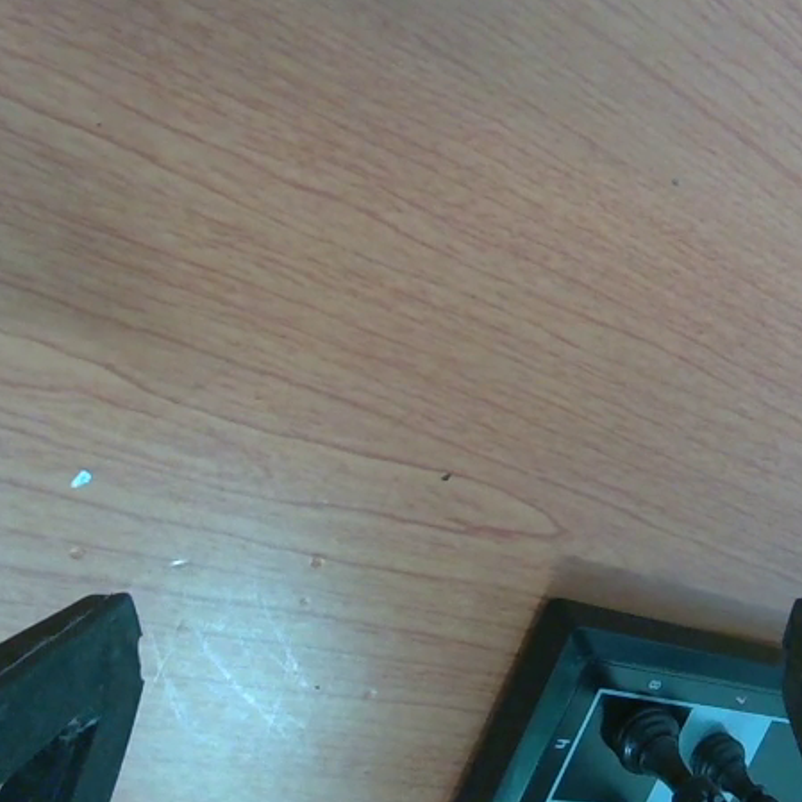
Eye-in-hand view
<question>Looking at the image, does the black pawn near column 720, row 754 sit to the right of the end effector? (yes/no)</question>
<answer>yes</answer>
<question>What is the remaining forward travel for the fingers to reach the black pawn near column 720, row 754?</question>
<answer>Approx. 5.7cm.</answer>
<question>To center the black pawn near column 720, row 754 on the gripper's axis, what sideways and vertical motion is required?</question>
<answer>Right 7.0cm; down 9.7cm.</answer>
